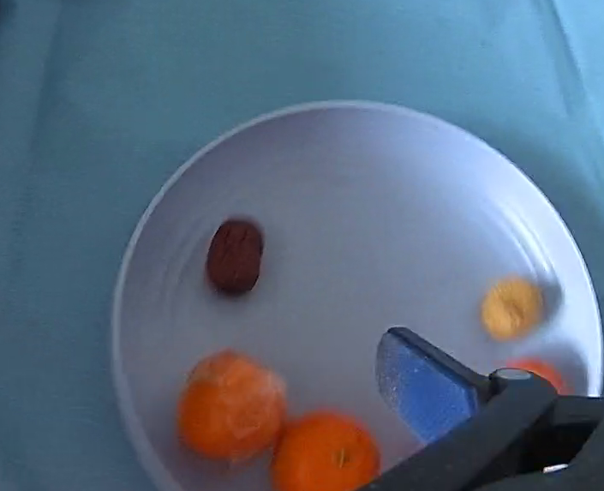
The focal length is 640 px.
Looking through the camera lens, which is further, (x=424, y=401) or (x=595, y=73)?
(x=595, y=73)

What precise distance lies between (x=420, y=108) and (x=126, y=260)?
0.563ft

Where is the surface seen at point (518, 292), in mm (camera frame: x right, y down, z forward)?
(92, 21, 257)

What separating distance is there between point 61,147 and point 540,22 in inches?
11.38

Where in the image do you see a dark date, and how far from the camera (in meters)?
(236, 255), 0.249 meters

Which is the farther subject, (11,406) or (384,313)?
(384,313)

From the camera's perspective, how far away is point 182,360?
0.758ft

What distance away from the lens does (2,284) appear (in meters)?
0.240

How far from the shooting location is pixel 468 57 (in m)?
0.337

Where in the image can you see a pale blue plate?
[363,155]

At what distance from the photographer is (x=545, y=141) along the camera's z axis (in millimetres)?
322

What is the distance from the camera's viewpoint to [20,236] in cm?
25.2

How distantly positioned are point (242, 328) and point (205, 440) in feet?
0.180

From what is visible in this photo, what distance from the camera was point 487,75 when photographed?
1.096ft

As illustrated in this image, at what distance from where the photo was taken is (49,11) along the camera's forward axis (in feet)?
1.029

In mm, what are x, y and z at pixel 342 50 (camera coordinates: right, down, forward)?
(23, -101, 325)

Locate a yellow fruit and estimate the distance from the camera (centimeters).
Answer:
(511, 307), 25.4 centimeters

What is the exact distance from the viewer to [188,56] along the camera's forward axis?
12.21 inches

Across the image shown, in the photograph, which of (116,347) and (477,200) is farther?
(477,200)

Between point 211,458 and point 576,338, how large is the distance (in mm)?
156
